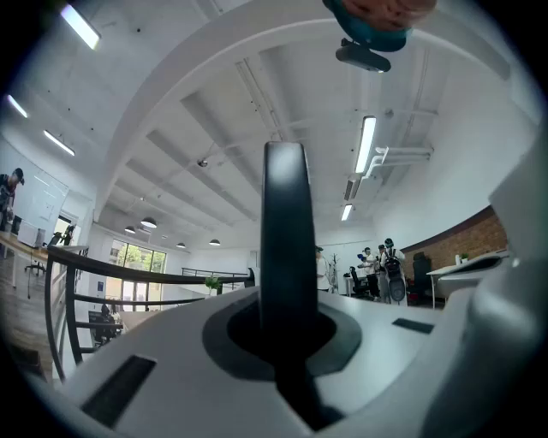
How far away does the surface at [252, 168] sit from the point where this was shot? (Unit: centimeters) It's 329.1 cm away.
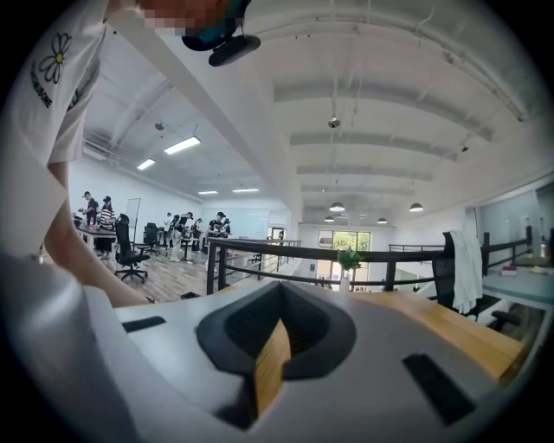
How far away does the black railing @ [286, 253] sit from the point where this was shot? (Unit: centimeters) It's 95.6 cm away.
